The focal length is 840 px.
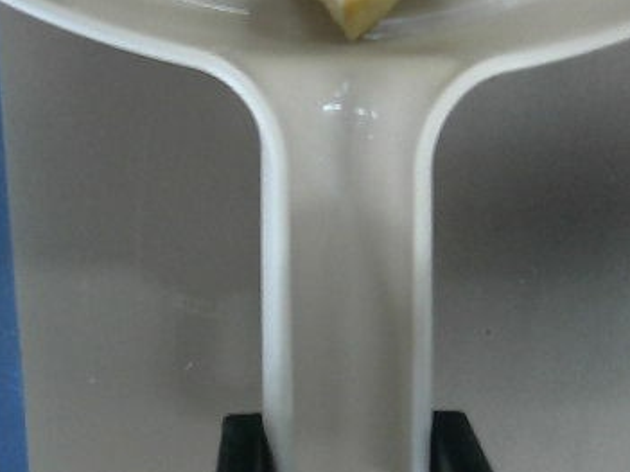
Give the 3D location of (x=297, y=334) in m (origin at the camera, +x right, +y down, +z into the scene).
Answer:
(-0.003, 0.018, 0.150)

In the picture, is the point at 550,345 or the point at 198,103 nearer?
the point at 198,103

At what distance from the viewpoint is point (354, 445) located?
5.97 inches

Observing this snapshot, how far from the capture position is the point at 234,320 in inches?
9.21

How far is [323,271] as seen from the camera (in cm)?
15.2

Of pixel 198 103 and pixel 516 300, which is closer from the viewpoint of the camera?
pixel 198 103

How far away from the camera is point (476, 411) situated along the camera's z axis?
24.8 cm

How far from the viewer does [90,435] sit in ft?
0.783

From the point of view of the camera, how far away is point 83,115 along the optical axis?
0.711ft

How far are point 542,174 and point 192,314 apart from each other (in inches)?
4.08

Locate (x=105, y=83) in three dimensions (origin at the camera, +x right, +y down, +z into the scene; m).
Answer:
(-0.054, -0.039, 0.215)

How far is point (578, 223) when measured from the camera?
0.236m

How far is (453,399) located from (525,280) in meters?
0.040

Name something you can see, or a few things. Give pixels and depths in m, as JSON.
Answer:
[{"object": "dustpan handle", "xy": [347, 273], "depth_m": 0.152}]

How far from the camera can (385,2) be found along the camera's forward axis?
0.581 ft

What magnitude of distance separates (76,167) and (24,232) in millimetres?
23

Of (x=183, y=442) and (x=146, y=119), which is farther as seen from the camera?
(x=183, y=442)

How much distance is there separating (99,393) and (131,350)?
1.6 cm
